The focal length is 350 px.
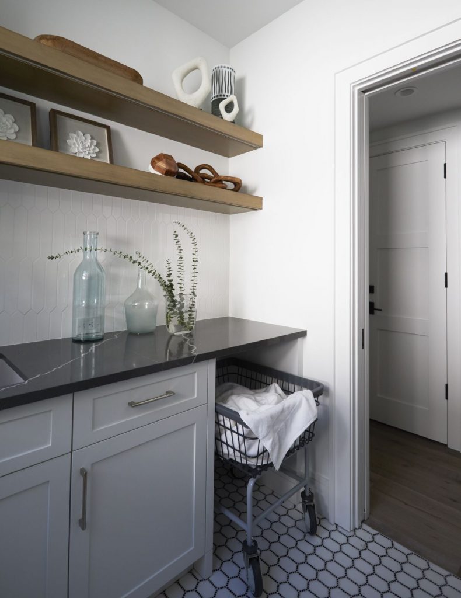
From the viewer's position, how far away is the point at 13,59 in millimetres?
1149

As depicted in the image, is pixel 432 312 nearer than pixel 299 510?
No

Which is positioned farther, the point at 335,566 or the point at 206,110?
the point at 206,110

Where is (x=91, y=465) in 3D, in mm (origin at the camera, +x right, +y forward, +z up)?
(-405, 1021, -486)

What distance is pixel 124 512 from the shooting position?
3.63 feet

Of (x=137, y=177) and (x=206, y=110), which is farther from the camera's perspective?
(x=206, y=110)

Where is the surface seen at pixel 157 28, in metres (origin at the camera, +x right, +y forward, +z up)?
(-0.38, 1.82, 1.40)

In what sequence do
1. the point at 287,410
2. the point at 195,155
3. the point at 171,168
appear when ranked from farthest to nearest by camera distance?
the point at 195,155 → the point at 171,168 → the point at 287,410

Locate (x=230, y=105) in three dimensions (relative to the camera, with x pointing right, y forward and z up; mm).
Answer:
(2, 1942, 1075)

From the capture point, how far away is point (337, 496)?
1.67m

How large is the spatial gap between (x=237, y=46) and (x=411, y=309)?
2.15 metres

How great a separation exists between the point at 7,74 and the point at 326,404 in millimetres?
1884

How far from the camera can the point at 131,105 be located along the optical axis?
1.47m

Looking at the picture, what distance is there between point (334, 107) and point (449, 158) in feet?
4.12

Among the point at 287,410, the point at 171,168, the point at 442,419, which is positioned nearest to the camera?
the point at 287,410

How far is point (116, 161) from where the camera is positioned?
1658 millimetres

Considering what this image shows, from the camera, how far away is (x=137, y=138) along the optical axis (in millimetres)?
1734

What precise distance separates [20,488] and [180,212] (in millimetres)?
1452

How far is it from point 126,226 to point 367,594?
71.6 inches

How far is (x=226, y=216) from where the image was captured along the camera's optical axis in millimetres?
2195

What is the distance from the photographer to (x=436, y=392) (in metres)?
2.50

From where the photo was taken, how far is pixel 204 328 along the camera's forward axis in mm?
1812

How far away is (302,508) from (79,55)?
2.18 metres
